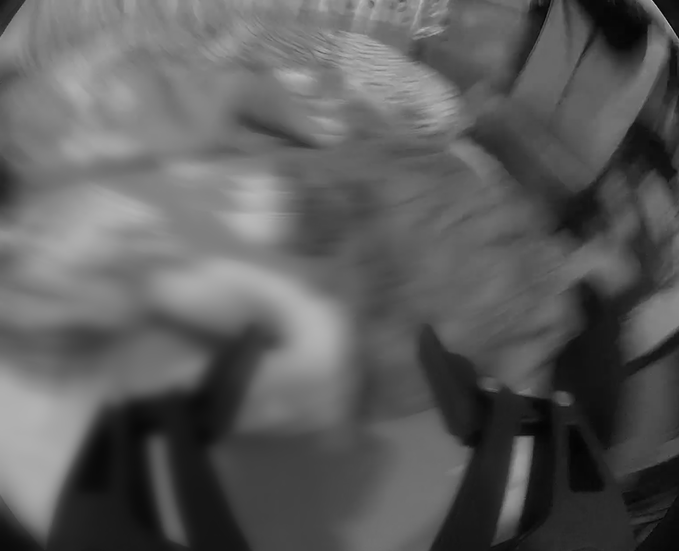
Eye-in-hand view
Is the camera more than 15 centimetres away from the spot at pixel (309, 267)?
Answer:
yes
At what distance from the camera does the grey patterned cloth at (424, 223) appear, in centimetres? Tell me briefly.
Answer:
24.3 centimetres from the camera.
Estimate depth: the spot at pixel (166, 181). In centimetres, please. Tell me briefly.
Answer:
It's roughly 37.1 centimetres from the lens.
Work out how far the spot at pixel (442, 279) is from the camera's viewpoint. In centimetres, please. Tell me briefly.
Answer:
Roughly 20.7 centimetres.
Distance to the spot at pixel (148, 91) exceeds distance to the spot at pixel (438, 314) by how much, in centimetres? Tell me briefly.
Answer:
Around 18.3 centimetres, I think.
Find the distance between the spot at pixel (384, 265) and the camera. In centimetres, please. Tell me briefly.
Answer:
Looks like 22.9 centimetres.
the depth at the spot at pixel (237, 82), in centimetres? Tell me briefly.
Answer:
Depth: 39.3 centimetres.
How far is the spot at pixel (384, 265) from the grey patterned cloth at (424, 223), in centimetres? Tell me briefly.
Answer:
About 5.9 centimetres apart.
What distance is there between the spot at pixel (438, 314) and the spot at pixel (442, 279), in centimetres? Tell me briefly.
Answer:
I'd say 3.2 centimetres.
